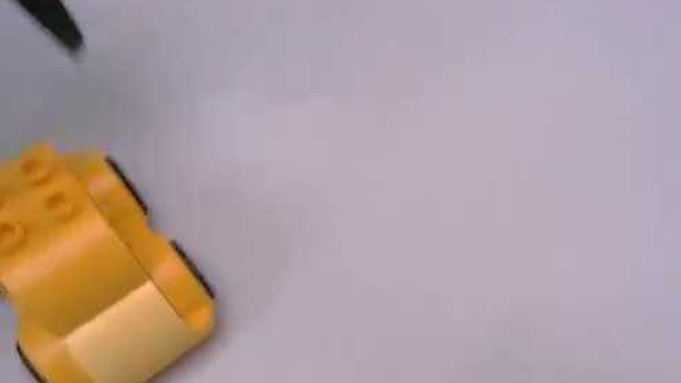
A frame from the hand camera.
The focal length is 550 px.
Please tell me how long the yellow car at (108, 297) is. About 9 centimeters.
